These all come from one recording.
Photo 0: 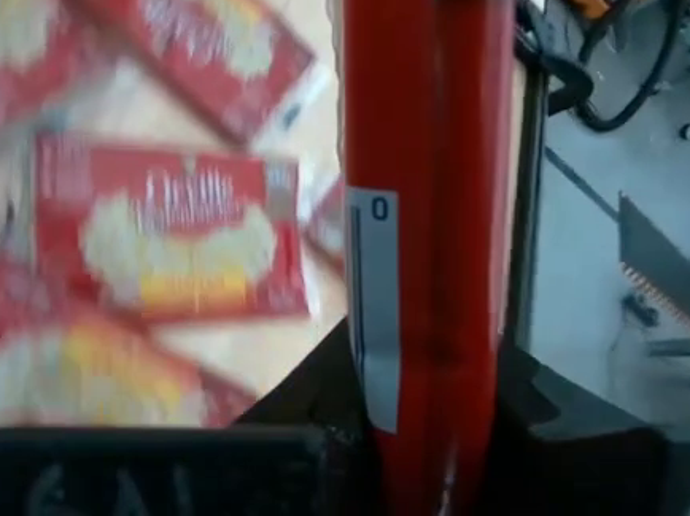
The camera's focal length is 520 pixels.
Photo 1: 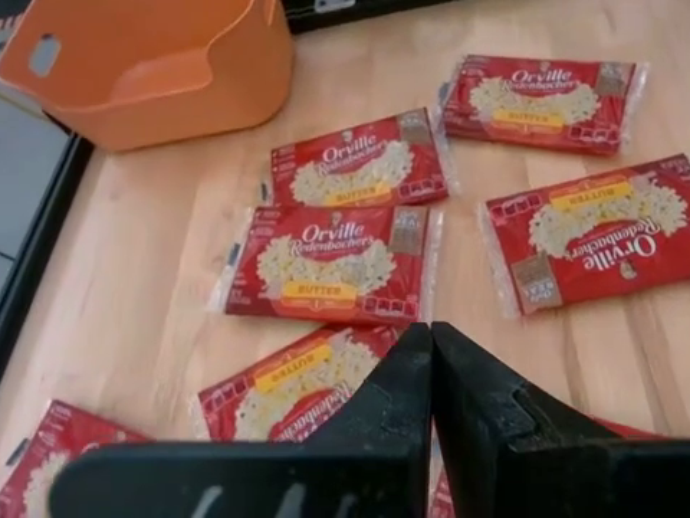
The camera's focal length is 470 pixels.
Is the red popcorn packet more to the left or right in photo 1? right
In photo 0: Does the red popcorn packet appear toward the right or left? left
